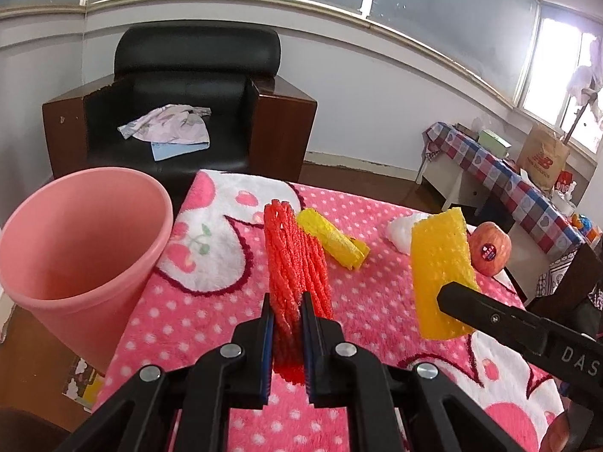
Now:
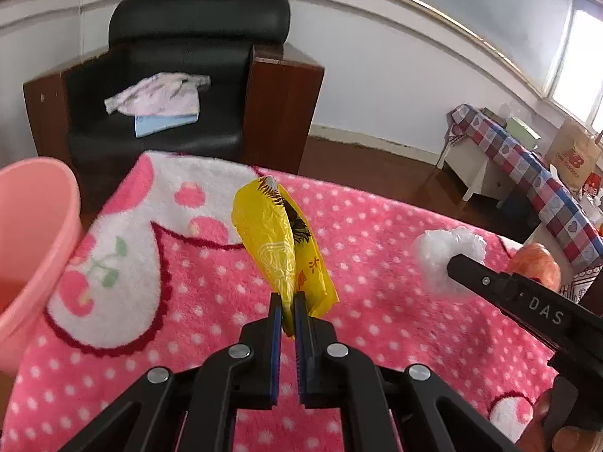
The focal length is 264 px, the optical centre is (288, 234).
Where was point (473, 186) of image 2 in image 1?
[450, 197]
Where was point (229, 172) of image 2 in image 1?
[271, 184]
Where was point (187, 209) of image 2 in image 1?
[248, 207]
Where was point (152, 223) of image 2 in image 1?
[224, 215]
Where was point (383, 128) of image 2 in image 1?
[365, 150]
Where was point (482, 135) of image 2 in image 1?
[456, 150]
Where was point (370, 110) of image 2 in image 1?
[352, 134]
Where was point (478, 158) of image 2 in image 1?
[454, 170]
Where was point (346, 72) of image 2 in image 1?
[329, 101]
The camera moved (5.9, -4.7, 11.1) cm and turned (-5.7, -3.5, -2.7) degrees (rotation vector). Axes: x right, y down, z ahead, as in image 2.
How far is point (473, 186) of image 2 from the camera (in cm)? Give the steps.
In image 1: (450, 197)
Lens distortion: too large to triangulate
Estimated depth ≈ 133.6 cm
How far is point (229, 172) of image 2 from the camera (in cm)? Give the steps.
In image 1: (271, 184)
Lens distortion: small
Without the rotation = (271, 184) rotated by (5.7, 3.5, 2.7) degrees = (290, 156)
Parallax in x = 290 - 229 = 61 px
Pixels from centre = 290 - 288 = 2 px
Depth = (focal length · move right - pixels from centre · move ahead) / parallax = (264 · 5.9 - 2 · 11.1) / 61 = (1557.6 - 22.2) / 61 = 1535.4 / 61 = 25.2 cm
